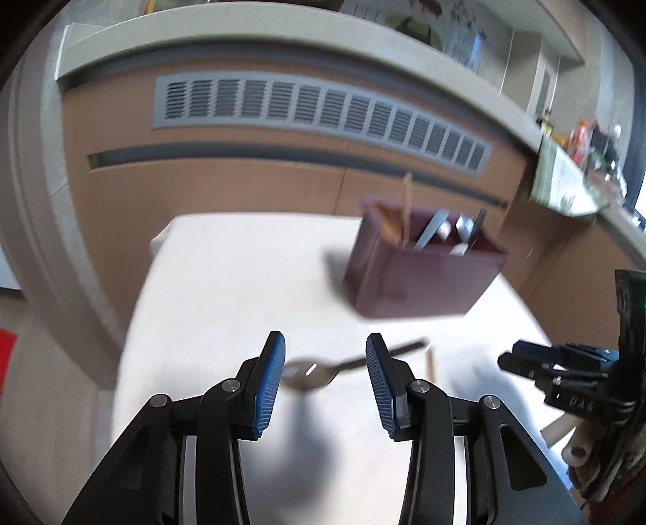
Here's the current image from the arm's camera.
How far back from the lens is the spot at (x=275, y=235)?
Approximately 350 millimeters.
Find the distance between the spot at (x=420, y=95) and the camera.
298 millimeters, roughly.
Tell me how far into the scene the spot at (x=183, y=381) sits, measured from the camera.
Approximately 170 millimeters.
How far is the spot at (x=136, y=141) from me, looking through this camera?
About 253 millimeters.
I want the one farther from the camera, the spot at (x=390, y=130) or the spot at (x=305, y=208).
the spot at (x=305, y=208)
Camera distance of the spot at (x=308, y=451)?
About 152 millimeters.
